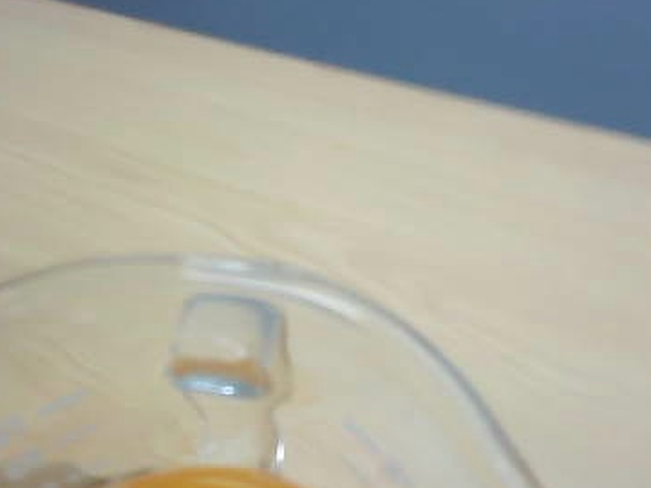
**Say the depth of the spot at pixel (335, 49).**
Around 176.8 centimetres.

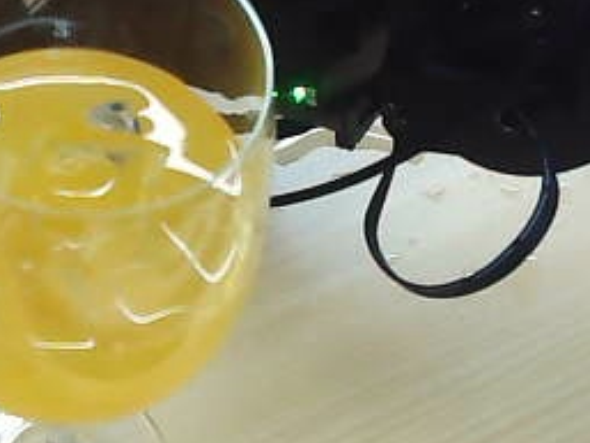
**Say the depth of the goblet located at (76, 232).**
Around 16.6 centimetres.

